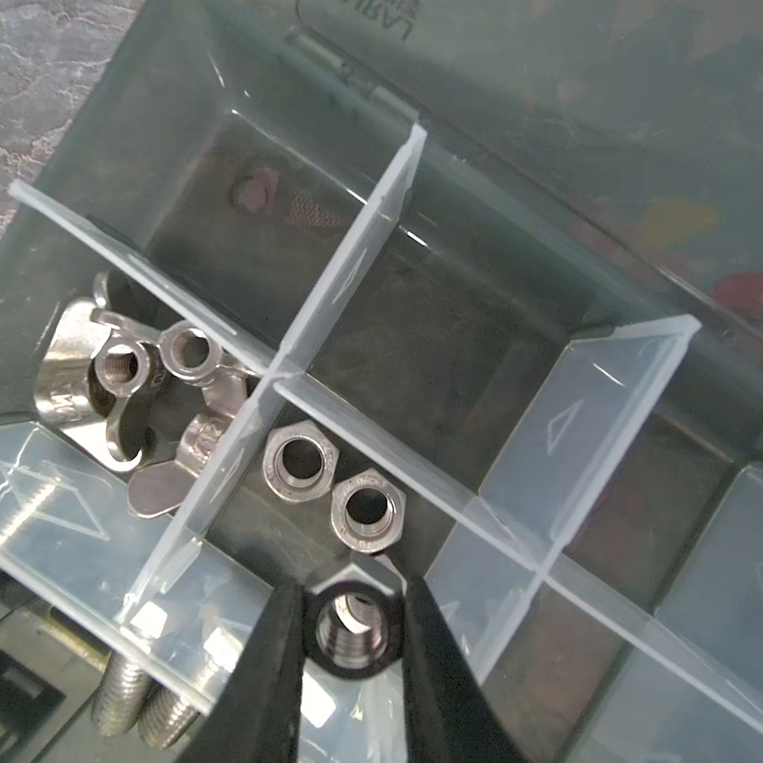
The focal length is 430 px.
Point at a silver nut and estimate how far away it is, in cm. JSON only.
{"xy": [302, 454], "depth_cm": 14.8}
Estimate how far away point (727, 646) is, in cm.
12.1
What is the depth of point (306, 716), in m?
0.108
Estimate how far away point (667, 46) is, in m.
0.152
